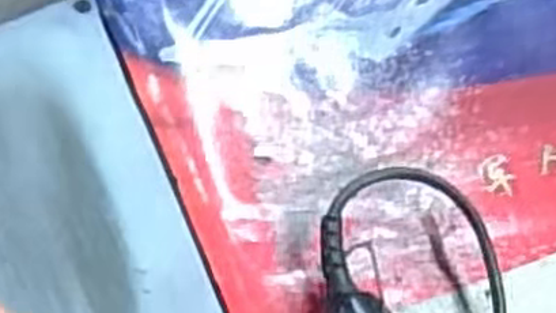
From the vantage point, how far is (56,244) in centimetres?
35.6

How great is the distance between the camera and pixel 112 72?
0.39 meters

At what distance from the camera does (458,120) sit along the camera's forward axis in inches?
16.34

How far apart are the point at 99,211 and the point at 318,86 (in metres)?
0.11

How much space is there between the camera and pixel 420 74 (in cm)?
42.4

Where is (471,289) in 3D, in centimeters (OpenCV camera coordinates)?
(7.4, 5.2, 37.9)

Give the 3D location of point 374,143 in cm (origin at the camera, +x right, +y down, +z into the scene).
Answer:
(3.9, -0.5, 40.4)

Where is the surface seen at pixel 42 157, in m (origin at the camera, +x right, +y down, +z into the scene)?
(-0.093, 0.000, 0.370)

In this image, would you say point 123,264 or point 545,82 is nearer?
point 123,264

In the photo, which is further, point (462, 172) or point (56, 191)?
point (462, 172)

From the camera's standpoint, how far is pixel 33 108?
1.246 feet

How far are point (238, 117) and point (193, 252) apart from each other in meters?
0.06

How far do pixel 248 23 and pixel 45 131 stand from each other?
0.11m

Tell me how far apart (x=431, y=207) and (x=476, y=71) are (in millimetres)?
72

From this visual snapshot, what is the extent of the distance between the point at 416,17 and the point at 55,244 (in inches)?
7.55

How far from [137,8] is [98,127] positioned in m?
0.07

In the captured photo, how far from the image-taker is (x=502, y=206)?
39.8cm

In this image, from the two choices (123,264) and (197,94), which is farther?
(197,94)

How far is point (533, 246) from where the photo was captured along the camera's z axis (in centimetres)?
39.1

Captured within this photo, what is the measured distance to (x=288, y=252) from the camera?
37.4 centimetres

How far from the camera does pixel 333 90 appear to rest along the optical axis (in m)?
0.41
